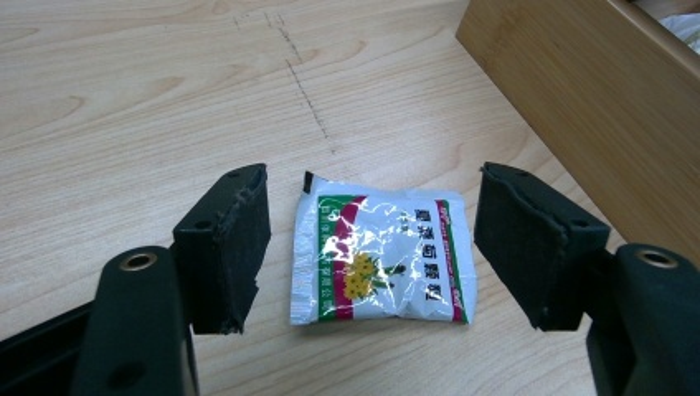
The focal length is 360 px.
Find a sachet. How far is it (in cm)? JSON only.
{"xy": [382, 259], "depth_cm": 15.6}
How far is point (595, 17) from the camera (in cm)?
16.6
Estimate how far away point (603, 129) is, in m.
0.177
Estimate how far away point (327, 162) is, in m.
0.186
